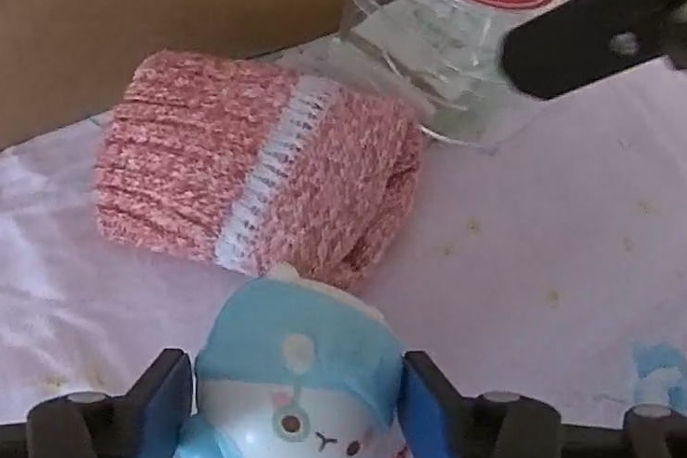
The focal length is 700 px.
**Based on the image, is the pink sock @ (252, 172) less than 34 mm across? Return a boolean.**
False

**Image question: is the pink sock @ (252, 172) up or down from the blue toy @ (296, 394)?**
Up.

